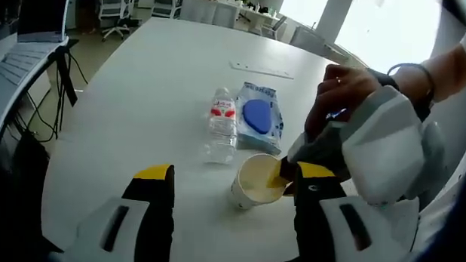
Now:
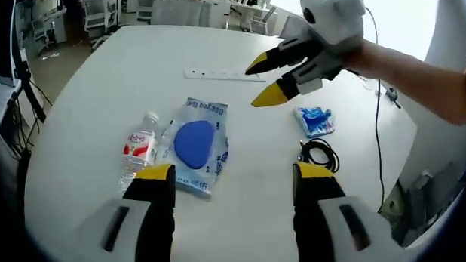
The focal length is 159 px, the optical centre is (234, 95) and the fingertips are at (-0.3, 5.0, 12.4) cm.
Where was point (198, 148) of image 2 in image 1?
[262, 118]
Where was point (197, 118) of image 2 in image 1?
[256, 98]
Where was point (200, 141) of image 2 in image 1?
[262, 114]
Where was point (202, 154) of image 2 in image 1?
[266, 123]
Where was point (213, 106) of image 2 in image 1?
[266, 90]
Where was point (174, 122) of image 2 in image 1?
[239, 99]
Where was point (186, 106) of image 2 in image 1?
[245, 88]
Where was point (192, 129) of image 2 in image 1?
[254, 105]
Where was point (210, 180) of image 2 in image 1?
[276, 141]
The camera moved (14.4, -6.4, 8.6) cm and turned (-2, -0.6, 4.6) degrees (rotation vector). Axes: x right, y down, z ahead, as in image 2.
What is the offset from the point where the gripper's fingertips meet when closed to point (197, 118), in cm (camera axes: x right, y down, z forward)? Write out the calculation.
In image 1: (256, 98)
Lens distortion: small
With the camera's turn undone = (256, 98) rotated by (2, 0.6, -4.6) degrees = (258, 91)
Shift in x = 258 - 197 = 61 px
Pixels from centre = 258 - 234 = 24 px
Depth = (focal length * move right - pixels from centre * move ahead) / shift = (159 * 14.4 - 24 * 8.6) / 61 = (2289.6 - 206.4) / 61 = 2083.2 / 61 = 34.2 cm
Right of the camera: about -8.0 cm
Down from the camera: about 5.1 cm
Offset = (right, down, depth) - fingertips = (-8.0, 5.1, 34.2) - (-0.3, 5.0, 12.4) = (-7.7, 0.1, 21.8) cm
Between the fingers? no
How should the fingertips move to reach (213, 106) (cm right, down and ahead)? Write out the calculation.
In image 1: (266, 90)
Lens distortion: small
With the camera's turn undone = (266, 90) rotated by (2, 0.6, -4.6) degrees = (267, 82)
Shift in x = 267 - 213 = 54 px
Pixels from centre = 267 - 234 = 33 px
Depth = (focal length * move right - pixels from centre * move ahead) / shift = (159 * 14.4 - 33 * 8.6) / 54 = (2289.6 - 283.8) / 54 = 2005.8 / 54 = 37.1 cm
Right of the camera: about -4.8 cm
Down from the camera: about 2.4 cm
Offset = (right, down, depth) - fingertips = (-4.8, 2.4, 37.1) - (-0.3, 5.0, 12.4) = (-4.5, -2.6, 24.7) cm
Between the fingers? no
